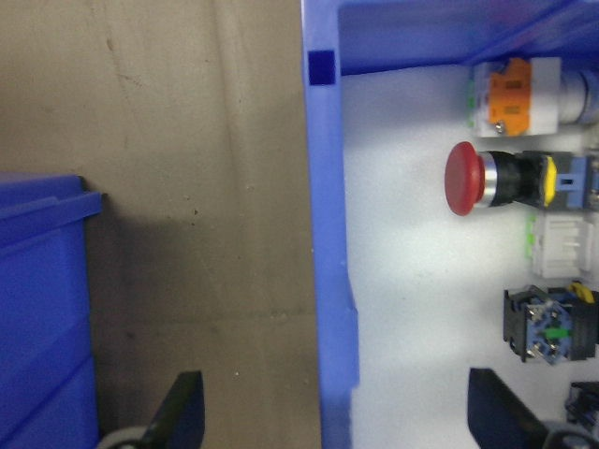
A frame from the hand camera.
I need to know which is nearer the camera, the spot at pixel (47, 56) or the spot at pixel (304, 40). Format: JSON
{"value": "spot at pixel (304, 40)"}

